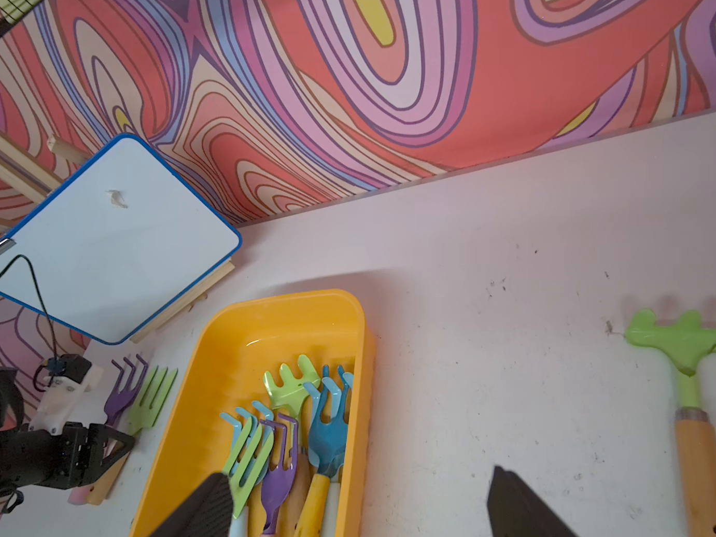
The separation between the fingertips and the green hand rake at x=681, y=338 measures 34.0 centimeters.
